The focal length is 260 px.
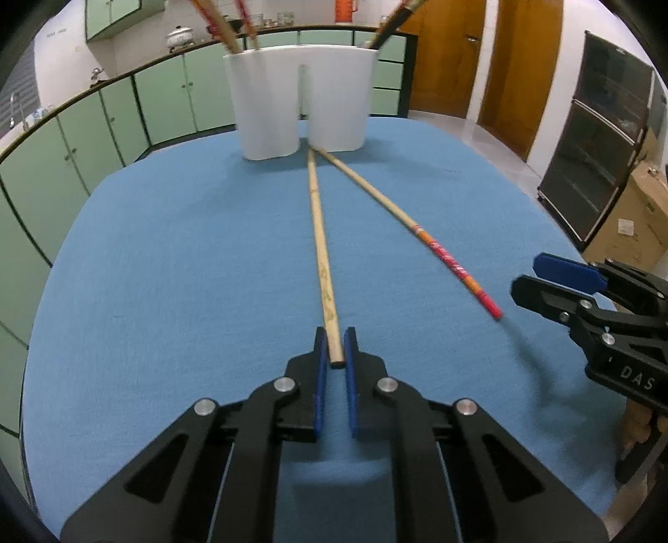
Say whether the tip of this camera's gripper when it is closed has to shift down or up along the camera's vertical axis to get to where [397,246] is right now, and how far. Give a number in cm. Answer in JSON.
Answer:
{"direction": "up", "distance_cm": 5.4}

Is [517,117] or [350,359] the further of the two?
[517,117]

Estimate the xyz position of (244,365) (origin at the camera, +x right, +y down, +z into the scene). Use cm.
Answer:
(-4.6, 4.6, 11.9)

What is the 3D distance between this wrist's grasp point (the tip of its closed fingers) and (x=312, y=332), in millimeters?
13

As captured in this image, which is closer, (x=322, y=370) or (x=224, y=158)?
(x=322, y=370)

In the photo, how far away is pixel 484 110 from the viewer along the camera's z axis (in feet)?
6.470

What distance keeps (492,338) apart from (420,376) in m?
0.054

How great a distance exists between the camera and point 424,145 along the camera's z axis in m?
0.294

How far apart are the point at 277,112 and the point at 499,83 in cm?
291.2

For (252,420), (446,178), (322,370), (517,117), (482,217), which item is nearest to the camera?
(252,420)

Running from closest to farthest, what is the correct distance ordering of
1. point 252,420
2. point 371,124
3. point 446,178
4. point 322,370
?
point 252,420
point 322,370
point 446,178
point 371,124

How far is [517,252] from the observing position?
174 millimetres

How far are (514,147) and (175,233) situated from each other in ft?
8.833

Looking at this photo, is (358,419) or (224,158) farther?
(224,158)

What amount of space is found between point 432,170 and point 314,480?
283mm

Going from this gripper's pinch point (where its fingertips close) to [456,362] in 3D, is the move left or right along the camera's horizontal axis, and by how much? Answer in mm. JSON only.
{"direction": "right", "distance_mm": 64}

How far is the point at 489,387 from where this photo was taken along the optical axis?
110 millimetres

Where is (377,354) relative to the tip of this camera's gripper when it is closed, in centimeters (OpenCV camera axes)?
(2.1, 0.5, -0.6)

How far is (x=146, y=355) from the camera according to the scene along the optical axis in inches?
4.55

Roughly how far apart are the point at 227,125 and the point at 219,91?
30.3cm

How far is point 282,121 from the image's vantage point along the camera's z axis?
22.2cm

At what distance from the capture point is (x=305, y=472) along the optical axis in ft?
0.285

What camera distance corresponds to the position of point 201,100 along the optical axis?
1397mm

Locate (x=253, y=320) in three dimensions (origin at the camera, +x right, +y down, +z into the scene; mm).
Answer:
(-45, 25, 135)

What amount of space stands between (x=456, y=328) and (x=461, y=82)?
294.9 centimetres

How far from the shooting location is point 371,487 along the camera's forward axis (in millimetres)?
83

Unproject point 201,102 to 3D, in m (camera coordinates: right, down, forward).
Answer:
(-1.015, -1.299, 1.415)
